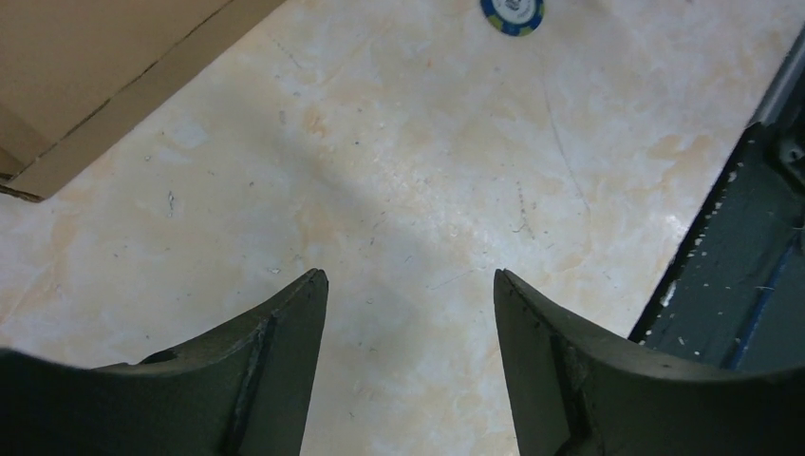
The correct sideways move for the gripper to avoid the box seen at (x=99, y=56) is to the right.
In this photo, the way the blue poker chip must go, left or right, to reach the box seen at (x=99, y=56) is left.
